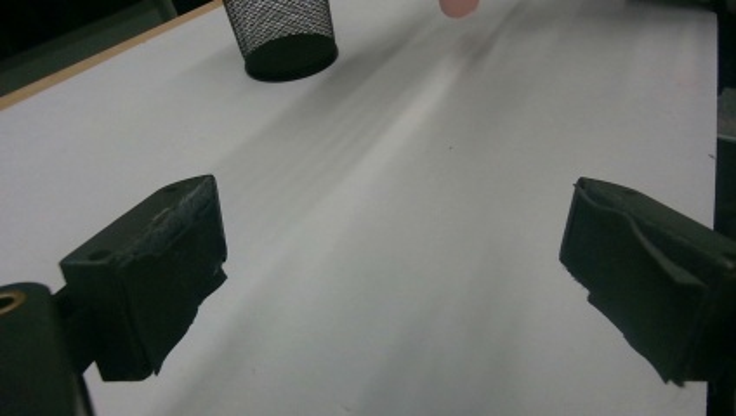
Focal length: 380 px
Question: Looking at this photo, would you say pixel [282, 354] is nearer to the camera than pixel [731, 279]? True or false?
Answer: False

Question: Which of the two, pixel [554, 35] or pixel [670, 149], is further from the camera?
Answer: Pixel [554, 35] is farther.

Question: Need depth of pixel [683, 217] from the camera.
Answer: Depth: 7 cm.

Question: How far away from the viewer does pixel [429, 96] sit?
Answer: Around 27 cm.

Question: What's the spatial distance between pixel [670, 149] and pixel [429, 96]?
Answer: Roughly 15 cm.

